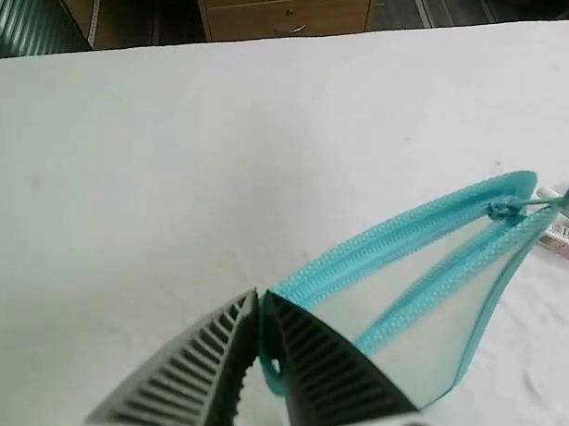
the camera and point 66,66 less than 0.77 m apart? yep
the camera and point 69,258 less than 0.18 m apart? nope
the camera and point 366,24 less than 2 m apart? yep
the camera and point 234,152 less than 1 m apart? yep
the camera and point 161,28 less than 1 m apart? nope
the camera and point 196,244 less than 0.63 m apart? yep
